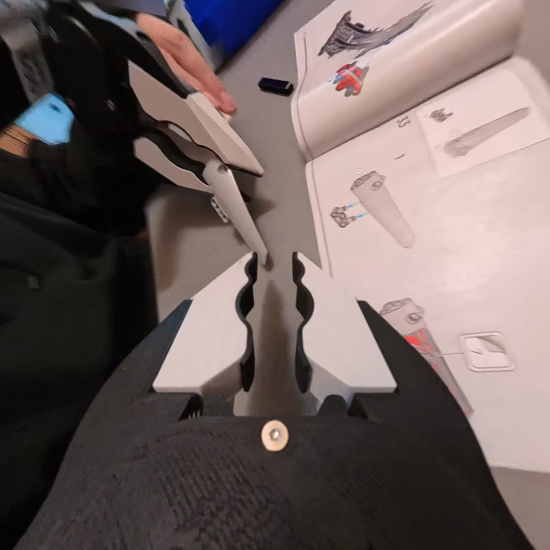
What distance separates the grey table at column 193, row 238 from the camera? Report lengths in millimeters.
around 246 mm
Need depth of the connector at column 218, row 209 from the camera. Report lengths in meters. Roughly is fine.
around 0.18 m
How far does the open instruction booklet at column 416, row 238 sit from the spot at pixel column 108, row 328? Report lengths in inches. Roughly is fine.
around 12 in
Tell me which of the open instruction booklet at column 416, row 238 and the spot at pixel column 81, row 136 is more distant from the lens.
the spot at pixel column 81, row 136
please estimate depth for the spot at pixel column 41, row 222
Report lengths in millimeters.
around 263 mm
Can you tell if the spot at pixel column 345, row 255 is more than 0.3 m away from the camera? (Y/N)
N
